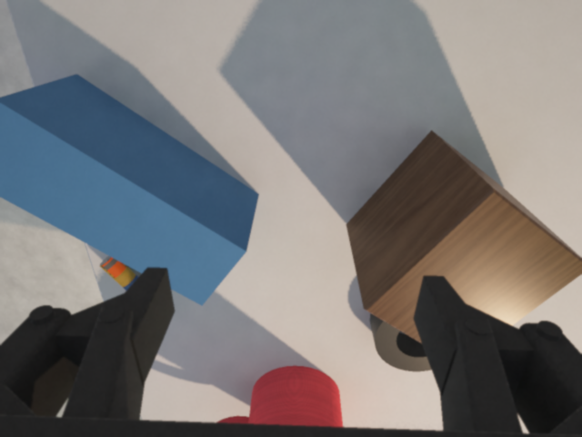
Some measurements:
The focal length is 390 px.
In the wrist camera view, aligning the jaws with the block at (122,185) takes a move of 67mm left and 8mm up.
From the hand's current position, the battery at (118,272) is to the left.
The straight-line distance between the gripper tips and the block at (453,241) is 69mm.
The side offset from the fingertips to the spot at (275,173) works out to 12mm left.
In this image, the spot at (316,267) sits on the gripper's right.
